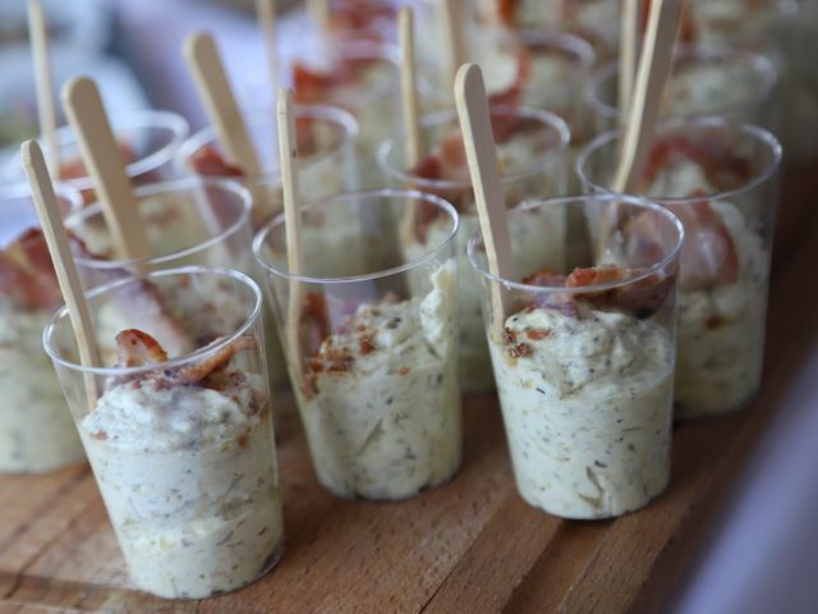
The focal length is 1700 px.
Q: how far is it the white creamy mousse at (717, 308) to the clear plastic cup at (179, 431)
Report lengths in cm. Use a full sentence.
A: Going straight from the white creamy mousse at (717, 308) to the clear plastic cup at (179, 431) covers 14.0 cm.
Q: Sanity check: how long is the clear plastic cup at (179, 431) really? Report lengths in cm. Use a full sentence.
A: Physically, the clear plastic cup at (179, 431) is about 7.6 cm in length.
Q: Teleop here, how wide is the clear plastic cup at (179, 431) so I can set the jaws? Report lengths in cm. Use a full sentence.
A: The width across the clear plastic cup at (179, 431) works out to 4.4 cm.
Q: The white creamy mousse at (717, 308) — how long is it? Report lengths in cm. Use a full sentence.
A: Measured end to end, the white creamy mousse at (717, 308) is approximately 6.3 cm.
